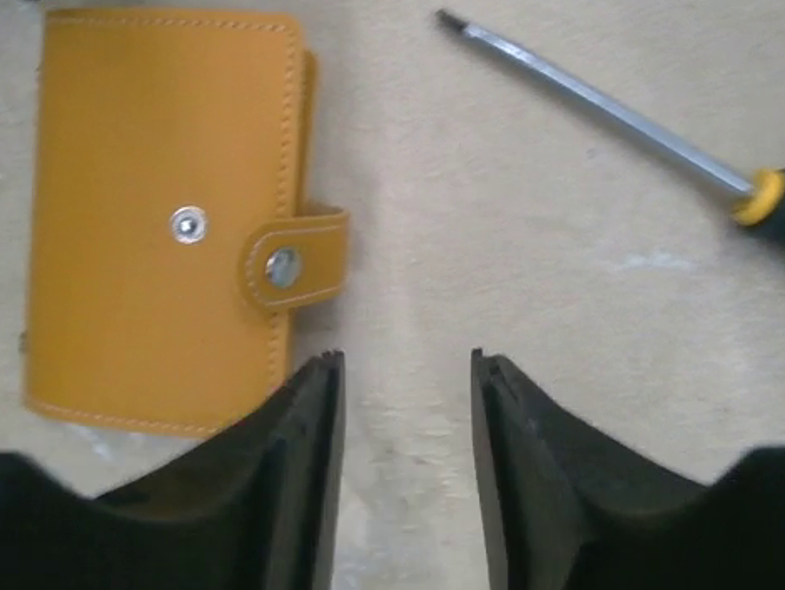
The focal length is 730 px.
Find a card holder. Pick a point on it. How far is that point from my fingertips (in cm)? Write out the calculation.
Where the fingertips would meet: at (410, 337), depth ≈ 14.8 cm
Card holder: at (186, 244), depth ≈ 17.5 cm
Forward = object depth − fingertip depth = 17.5 − 14.8 = 2.7 cm
Right of the fingertips ≈ -5.4 cm
Down from the fingertips ≈ -1.7 cm
Total distance = √(forward² + right² + down²) = √(2.7² + (-5.4)² + (-1.7)²) = 6.3 cm
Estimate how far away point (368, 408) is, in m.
0.211
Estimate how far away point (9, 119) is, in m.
0.206
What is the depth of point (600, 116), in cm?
20.8
